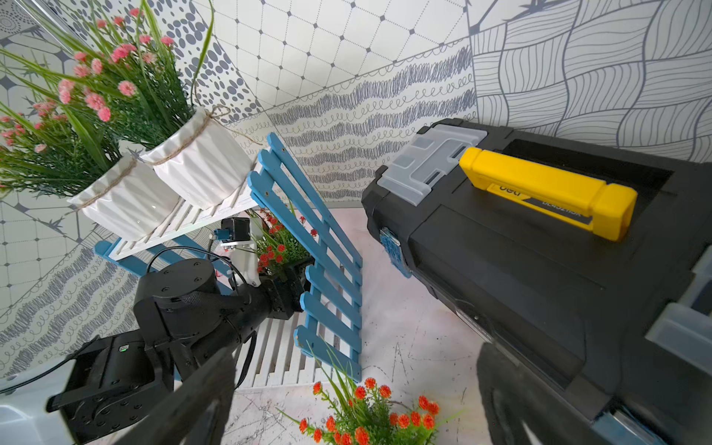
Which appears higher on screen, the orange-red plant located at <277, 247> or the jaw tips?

The orange-red plant located at <277, 247>

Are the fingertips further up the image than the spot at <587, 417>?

Yes

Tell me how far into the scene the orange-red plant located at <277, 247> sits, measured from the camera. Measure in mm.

370 mm

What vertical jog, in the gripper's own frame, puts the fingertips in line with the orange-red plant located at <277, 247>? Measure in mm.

114 mm down

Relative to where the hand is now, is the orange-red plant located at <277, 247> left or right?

Left

